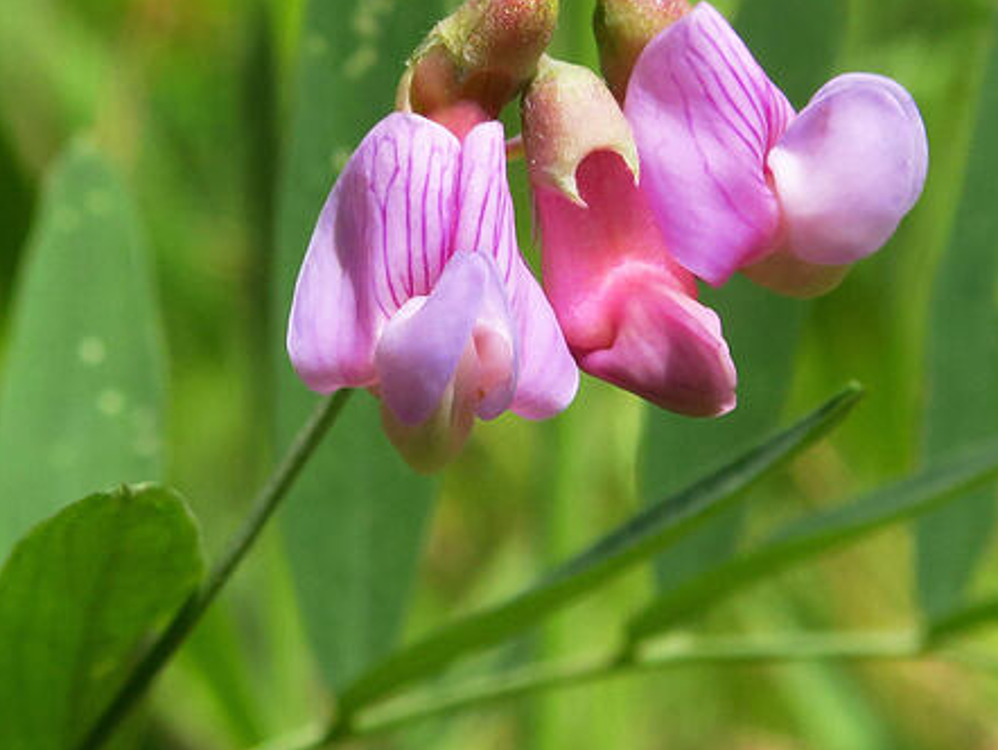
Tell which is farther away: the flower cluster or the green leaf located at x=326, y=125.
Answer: The green leaf
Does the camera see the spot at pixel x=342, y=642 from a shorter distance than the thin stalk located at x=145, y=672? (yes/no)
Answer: No
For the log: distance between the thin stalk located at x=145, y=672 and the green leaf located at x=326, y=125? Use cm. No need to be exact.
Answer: About 3 cm
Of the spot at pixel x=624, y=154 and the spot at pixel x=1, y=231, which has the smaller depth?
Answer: The spot at pixel x=624, y=154
